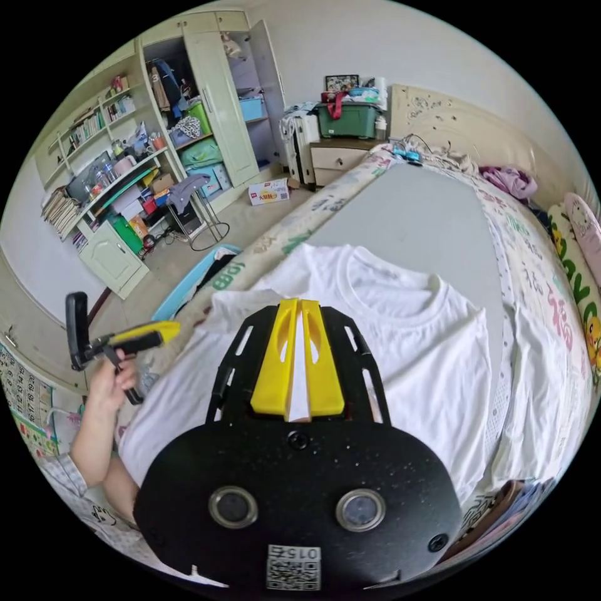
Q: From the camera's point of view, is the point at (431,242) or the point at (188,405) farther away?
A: the point at (431,242)
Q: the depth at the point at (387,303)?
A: about 255 millimetres
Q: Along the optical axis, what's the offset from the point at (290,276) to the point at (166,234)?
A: about 1323 millimetres
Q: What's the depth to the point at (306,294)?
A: about 287 millimetres
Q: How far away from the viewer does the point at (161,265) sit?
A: about 1373 millimetres
